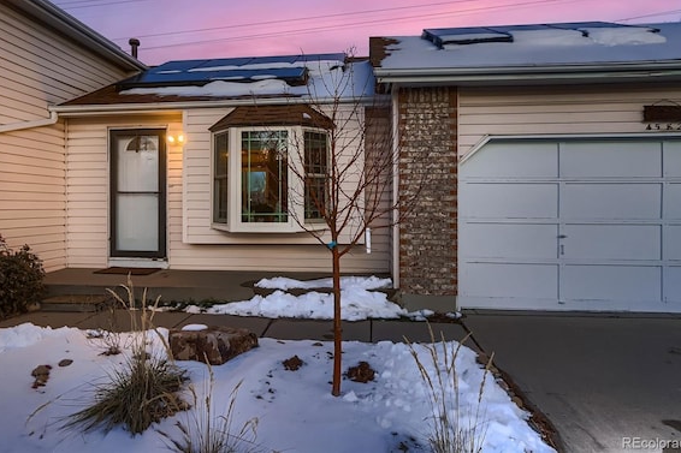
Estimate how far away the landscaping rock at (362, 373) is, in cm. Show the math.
Endpoints: (346, 372), (375, 372)
Physical size: about 23.8 cm
Apparent size = 375 - 346 = 29 px
Focal length: about 390 px
Distance = focal length * physical size / apparent size = 390 * 23.8 / 29 = 320.1 cm
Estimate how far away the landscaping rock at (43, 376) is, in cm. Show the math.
Endpoints: (41, 364), (41, 387)
Physical size: about 18.7 cm
Apparent size = 387 - 364 = 23 px
Distance = focal length * physical size / apparent size = 390 * 18.7 / 23 = 317.1 cm
